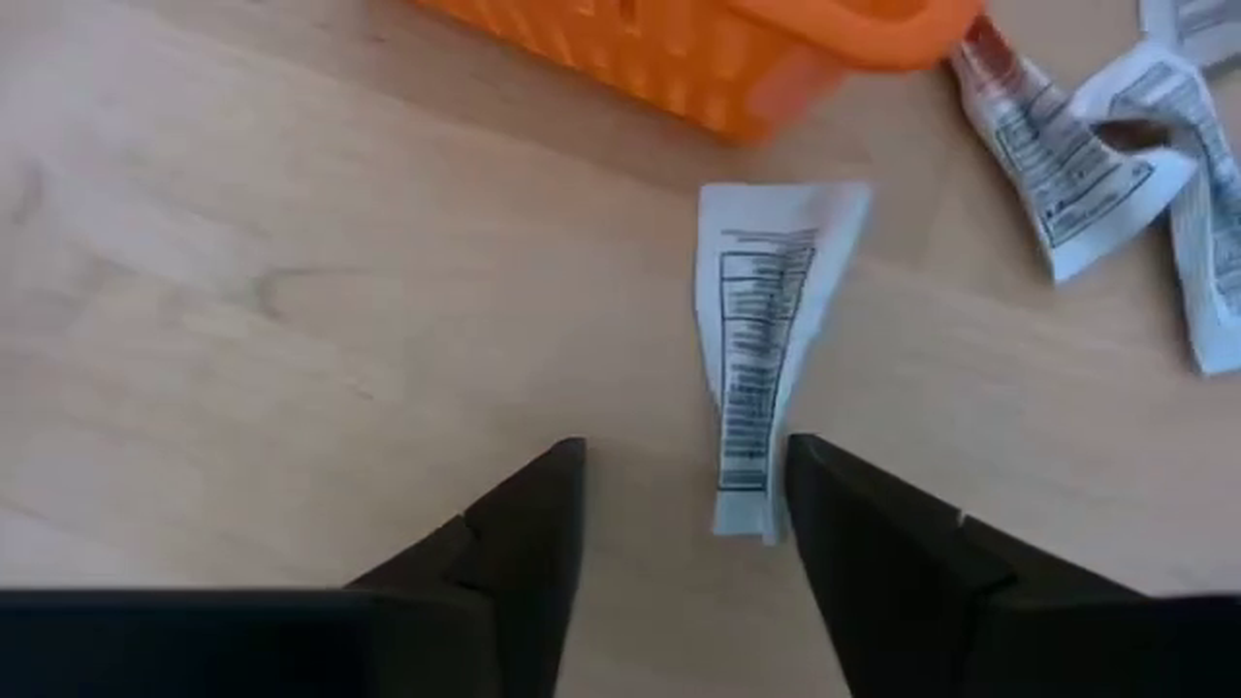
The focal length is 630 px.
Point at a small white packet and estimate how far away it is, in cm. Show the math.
Location: (778, 231)
Edges: (763, 535), (786, 187)
Apparent size = √((786 − 763)² + (535 − 187)²) = 349 px
Real size ≈ 6.2 cm
Depth = focal length × real size ÷ apparent size = 630 × 6.2 ÷ 349 = 11.2 cm
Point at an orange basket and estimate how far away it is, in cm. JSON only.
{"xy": [730, 61], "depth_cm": 8.3}
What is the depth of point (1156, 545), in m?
0.107
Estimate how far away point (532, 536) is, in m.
0.070
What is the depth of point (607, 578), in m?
0.109
